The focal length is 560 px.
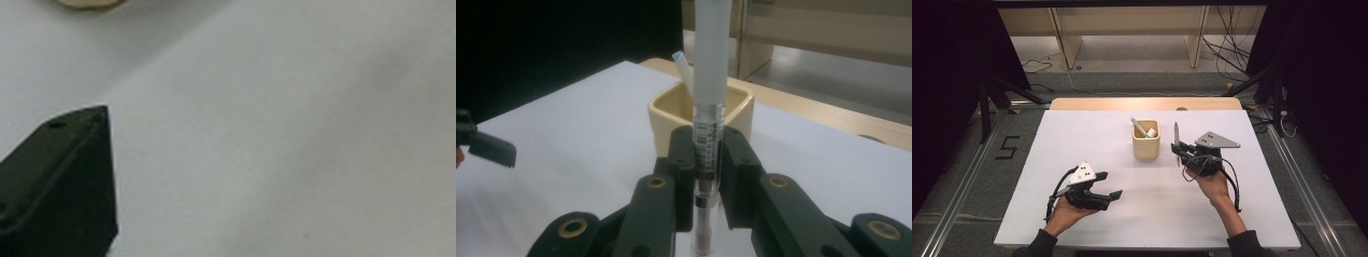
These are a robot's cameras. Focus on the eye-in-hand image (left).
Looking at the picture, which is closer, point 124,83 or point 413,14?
point 124,83

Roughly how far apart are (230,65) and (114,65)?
0.154ft

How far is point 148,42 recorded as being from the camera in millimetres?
236

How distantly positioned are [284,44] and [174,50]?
0.05 m

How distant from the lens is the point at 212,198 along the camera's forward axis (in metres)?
0.19

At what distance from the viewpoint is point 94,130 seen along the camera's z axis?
0.09m

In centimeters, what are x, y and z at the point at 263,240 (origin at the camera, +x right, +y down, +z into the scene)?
(1.2, 3.6, 18.3)

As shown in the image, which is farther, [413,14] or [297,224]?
[413,14]

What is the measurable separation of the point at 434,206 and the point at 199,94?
9.7cm

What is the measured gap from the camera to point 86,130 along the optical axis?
9.3cm

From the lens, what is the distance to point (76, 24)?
24.1 centimetres

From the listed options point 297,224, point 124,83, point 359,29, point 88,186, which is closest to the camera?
point 88,186

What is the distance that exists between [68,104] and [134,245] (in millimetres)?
65

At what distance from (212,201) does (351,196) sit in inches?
1.92

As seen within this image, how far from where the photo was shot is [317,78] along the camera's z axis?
230 millimetres

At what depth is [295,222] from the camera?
18.8 cm

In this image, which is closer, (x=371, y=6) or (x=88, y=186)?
(x=88, y=186)

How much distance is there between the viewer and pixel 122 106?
0.21 m

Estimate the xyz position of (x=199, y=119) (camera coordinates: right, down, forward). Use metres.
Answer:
(-0.010, -0.004, 0.212)

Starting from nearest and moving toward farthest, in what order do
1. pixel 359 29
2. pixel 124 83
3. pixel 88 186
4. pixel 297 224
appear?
pixel 88 186, pixel 297 224, pixel 124 83, pixel 359 29

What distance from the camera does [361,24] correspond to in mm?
254

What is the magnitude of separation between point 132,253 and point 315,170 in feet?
0.23

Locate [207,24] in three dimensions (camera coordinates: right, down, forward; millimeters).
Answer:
(-9, -46, 247)
